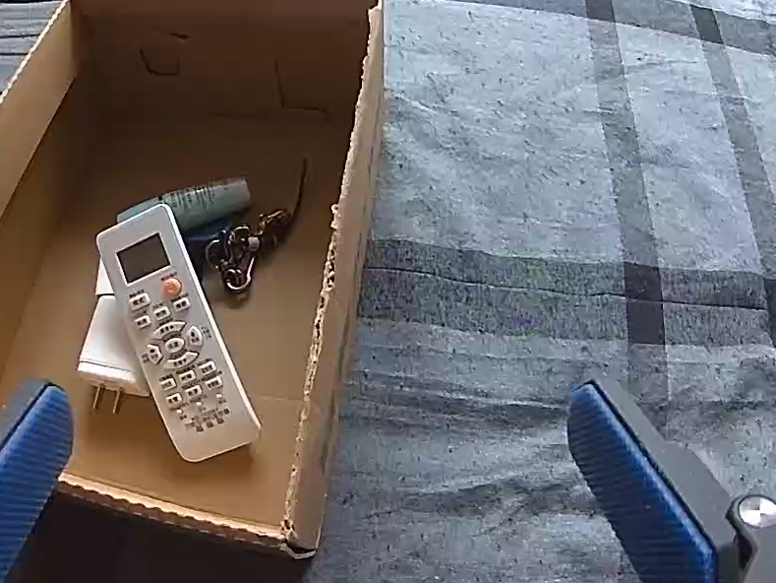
does moving the white remote control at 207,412 to the cardboard box at 141,92 mean bringing it closer to the camera or farther from the camera?
A. closer
B. farther
B
Which way does the white remote control need to move, left or right, to be horizontally centred in the photo?
A. left
B. right
B
